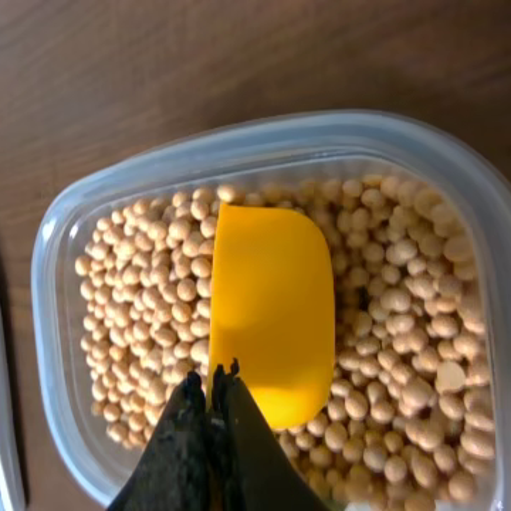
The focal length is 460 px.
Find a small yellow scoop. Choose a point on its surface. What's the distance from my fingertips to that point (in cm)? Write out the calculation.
Where the fingertips would meet: at (194, 422), depth ≈ 9.5 cm
Small yellow scoop: at (274, 310), depth ≈ 11.2 cm
Ahead = object depth − fingertip depth = 11.2 − 9.5 = 1.7 cm
Right of the fingertips ≈ 1.9 cm
Down from the fingertips ≈ -2.1 cm
Distance = √(ahead² + right² + down²) = √(1.7² + 1.9² + (-2.1)²) = 3.3 cm
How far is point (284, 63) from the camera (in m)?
0.187
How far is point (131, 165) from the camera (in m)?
0.151
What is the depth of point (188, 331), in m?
0.155
